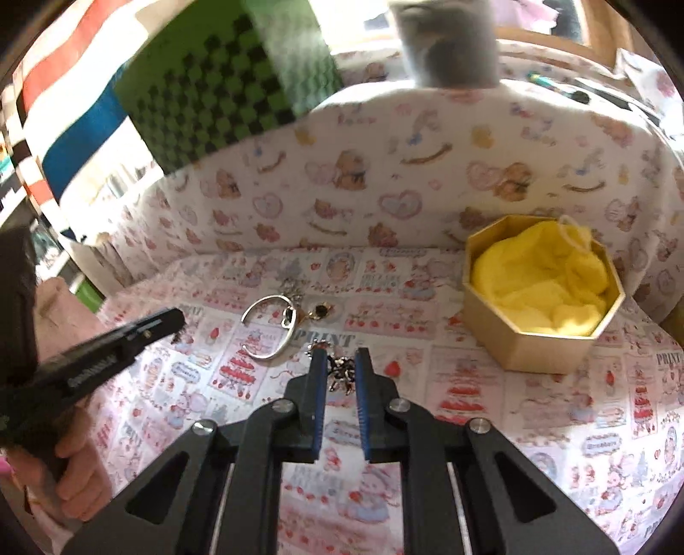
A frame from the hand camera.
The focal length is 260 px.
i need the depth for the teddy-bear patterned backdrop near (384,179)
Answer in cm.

~19.6 cm

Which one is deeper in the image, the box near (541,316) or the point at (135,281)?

The point at (135,281)

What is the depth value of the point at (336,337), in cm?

~20.4 cm

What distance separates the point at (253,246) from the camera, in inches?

~12.2 in

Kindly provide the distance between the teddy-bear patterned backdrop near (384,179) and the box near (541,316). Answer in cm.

~15.6 cm

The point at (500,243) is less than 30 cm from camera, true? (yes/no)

Yes

